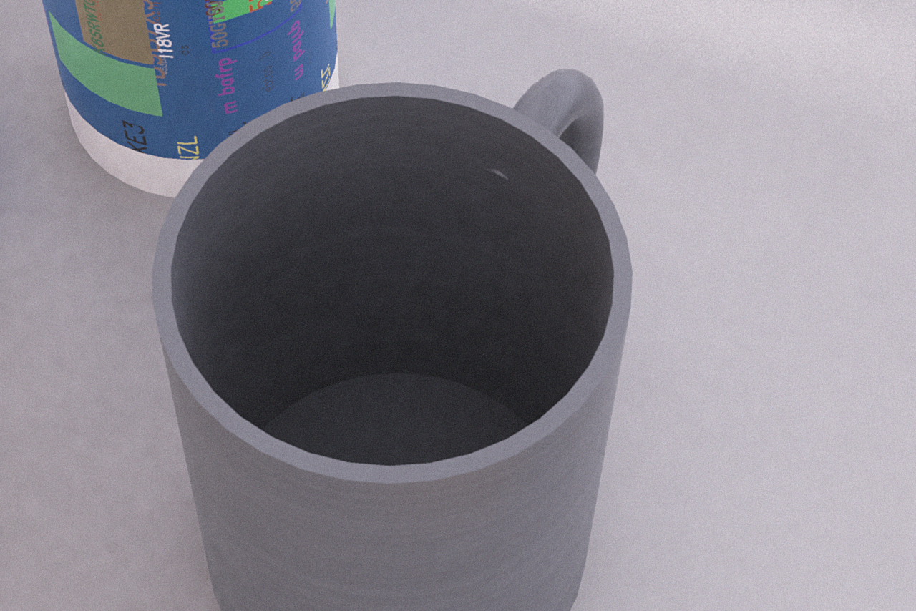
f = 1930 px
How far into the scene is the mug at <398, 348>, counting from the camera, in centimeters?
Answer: Depth: 40.2 cm.
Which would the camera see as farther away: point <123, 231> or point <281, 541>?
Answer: The farther one is point <123, 231>.
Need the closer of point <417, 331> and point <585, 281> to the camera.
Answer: Point <585, 281>, I think.
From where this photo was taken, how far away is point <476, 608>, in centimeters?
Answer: Looks like 33.8 cm.
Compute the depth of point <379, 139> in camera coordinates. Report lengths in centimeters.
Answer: Roughly 34.2 cm from the viewpoint.
